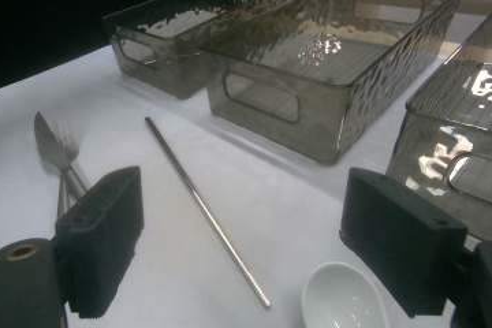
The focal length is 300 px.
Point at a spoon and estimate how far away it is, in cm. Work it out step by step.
Location: (342, 301)
Endpoints: (302, 294), (379, 294)
Apparent size = 379 - 302 = 77 px
True size ≈ 4.0 cm
Distance = focal length × true size / apparent size = 300 × 4.0 / 77 = 15.6 cm
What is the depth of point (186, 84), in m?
0.36
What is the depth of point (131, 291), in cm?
19.4
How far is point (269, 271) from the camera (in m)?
0.19
